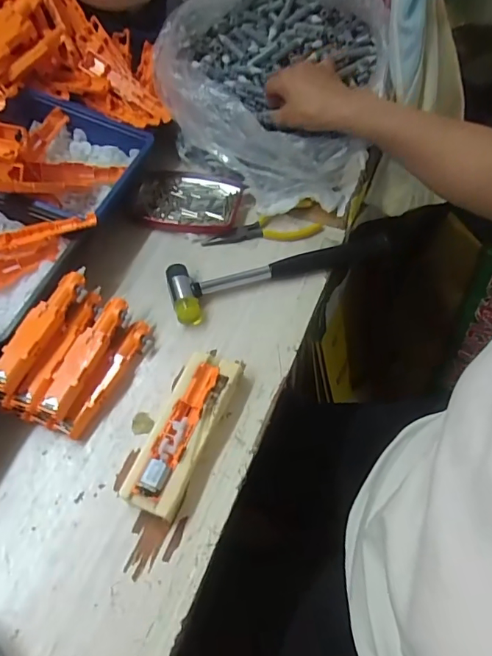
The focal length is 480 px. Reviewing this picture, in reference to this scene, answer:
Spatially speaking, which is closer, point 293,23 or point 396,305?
point 293,23

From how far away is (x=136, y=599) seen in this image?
34.6 centimetres

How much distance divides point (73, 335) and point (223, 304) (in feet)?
0.471

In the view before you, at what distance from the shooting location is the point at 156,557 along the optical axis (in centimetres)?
36.0

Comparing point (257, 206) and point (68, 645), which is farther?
point (257, 206)

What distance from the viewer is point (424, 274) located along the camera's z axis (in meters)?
0.698

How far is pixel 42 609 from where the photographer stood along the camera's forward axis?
34.4 centimetres

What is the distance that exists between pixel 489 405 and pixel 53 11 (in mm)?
623

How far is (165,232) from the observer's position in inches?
20.84

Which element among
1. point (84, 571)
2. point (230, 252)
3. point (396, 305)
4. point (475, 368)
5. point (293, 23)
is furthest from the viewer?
point (396, 305)

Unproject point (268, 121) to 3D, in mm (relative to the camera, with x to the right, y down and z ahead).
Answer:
(26, -238, 557)

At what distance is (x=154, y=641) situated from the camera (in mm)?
332

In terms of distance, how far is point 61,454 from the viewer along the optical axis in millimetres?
405

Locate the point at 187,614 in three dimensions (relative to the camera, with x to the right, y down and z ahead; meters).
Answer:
(-0.043, 0.207, 0.341)

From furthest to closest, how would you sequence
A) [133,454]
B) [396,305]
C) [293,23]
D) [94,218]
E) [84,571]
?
[396,305] → [293,23] → [94,218] → [133,454] → [84,571]

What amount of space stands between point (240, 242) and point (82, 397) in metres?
0.229

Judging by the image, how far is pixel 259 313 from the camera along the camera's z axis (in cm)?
47.5

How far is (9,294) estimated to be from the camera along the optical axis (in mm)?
452

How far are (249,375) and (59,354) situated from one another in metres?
0.167

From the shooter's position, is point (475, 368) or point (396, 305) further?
point (396, 305)

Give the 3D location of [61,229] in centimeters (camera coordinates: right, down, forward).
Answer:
(-17.6, -9.4, 45.8)

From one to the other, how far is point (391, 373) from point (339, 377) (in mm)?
146

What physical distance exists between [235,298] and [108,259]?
137 mm
